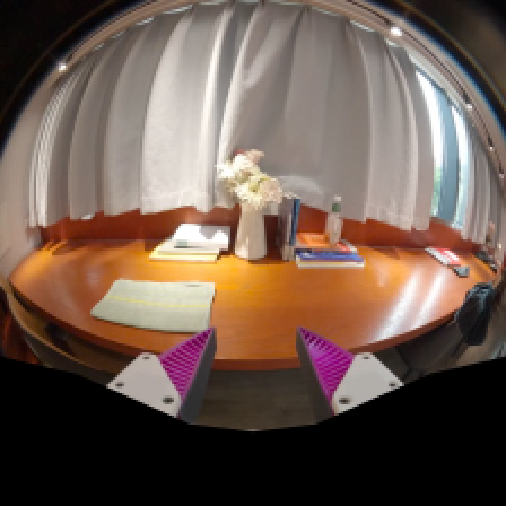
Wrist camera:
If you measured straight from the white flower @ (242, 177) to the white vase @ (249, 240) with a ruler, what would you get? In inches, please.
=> 9.2in
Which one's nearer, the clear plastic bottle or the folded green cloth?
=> The folded green cloth sits closer.
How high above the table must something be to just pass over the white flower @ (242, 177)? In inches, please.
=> Its top is 14.7in up.
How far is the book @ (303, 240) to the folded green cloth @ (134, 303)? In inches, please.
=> 26.6in or so.
